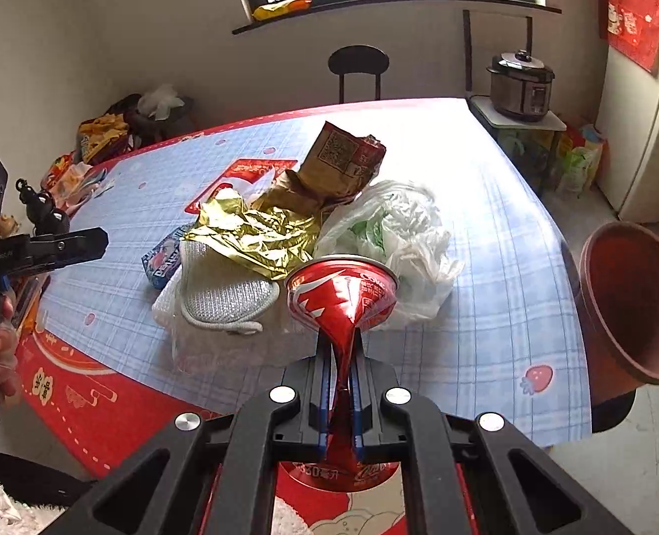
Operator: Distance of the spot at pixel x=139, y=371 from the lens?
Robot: 32.0 centimetres
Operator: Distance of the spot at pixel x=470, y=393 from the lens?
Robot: 22.9 centimetres
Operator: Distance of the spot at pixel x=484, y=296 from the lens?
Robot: 27.7 centimetres
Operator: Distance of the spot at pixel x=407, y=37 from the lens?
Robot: 105.3 centimetres
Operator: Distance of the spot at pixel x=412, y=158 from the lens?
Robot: 44.8 centimetres
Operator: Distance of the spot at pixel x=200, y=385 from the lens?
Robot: 29.6 centimetres
